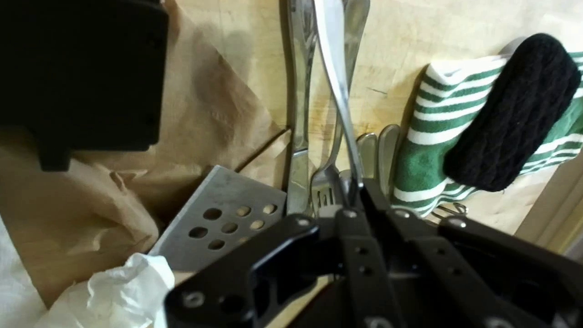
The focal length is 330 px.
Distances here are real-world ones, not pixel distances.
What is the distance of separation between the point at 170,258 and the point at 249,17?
6.61 inches

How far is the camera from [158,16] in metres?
0.129

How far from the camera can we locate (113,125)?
14.4cm

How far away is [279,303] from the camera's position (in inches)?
4.36

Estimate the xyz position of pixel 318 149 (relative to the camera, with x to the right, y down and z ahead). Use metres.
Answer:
(0.020, -0.013, 0.271)

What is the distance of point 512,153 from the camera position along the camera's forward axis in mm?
379

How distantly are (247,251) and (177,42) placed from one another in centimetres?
12.6

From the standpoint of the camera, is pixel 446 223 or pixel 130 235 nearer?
pixel 446 223

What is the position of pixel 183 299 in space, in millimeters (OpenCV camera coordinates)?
(-28, 34, 84)

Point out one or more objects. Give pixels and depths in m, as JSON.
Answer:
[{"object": "spoon", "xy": [338, 82], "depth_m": 0.147}, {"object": "knife", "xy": [300, 119], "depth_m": 0.240}, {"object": "fork", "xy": [326, 184], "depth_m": 0.292}, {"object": "perforated spatula", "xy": [237, 219], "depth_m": 0.253}]

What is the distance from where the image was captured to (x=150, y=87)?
0.142 meters

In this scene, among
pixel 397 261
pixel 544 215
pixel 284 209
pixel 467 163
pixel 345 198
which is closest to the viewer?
pixel 397 261

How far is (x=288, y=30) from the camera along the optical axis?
20.6cm

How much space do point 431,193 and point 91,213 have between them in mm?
303

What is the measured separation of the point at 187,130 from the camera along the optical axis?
0.204 meters

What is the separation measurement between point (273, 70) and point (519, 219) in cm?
59.7

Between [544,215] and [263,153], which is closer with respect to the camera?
[263,153]

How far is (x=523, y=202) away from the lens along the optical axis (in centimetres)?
57.2
